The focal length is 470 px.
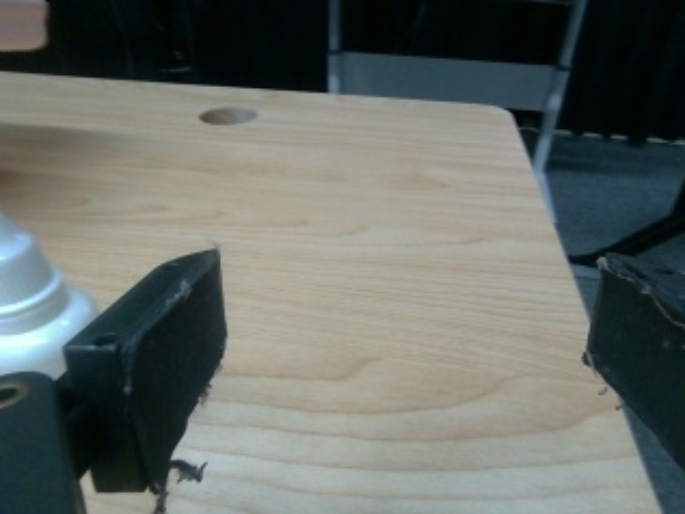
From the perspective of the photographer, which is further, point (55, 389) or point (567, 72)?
point (567, 72)

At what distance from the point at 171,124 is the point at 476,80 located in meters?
1.354

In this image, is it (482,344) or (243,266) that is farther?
(243,266)

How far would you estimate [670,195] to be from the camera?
65.17 inches

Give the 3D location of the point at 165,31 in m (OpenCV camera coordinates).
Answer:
(-0.595, -0.761, 1.594)

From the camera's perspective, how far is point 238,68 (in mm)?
1694

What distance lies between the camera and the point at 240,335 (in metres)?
0.193

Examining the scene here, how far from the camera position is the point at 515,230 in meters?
0.265

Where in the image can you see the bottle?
(9, 294)

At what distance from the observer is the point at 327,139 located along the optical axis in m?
0.374

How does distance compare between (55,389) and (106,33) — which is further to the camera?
(106,33)

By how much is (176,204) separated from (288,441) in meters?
0.178

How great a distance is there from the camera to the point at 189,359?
0.267ft

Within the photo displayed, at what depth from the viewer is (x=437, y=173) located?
0.324 metres

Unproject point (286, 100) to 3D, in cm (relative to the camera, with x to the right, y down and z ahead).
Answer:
(-5.4, -15.2, 45.7)

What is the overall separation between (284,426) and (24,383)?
10.6 centimetres

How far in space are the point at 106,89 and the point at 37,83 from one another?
8.5 cm

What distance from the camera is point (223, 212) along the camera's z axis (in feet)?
0.903
